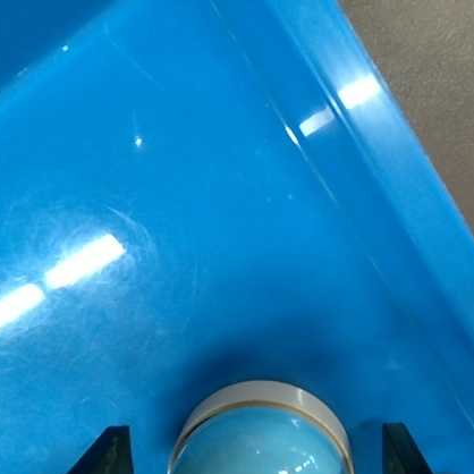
How far into the scene is the blue tray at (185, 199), counting from the camera?
(1) 147 mm
(2) 43 mm
(3) 273 mm
(4) 79 mm
-> 1
To aim straight at the blue tray, how far up or down in the end effector's frame should the gripper travel?
(1) 86 mm up
(2) 86 mm down
-> 1
Tell me which way, left or right, the TCP should go for the blue tray.
(1) left
(2) right
-> 1
